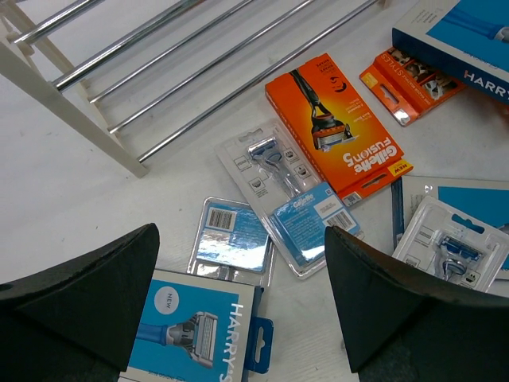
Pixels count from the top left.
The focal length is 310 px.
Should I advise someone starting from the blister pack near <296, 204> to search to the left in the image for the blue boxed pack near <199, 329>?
yes
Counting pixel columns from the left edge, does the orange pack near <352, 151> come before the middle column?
no
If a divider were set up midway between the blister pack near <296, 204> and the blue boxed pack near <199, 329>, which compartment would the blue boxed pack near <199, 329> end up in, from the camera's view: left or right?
left
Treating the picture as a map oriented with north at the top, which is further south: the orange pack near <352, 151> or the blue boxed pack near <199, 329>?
the blue boxed pack
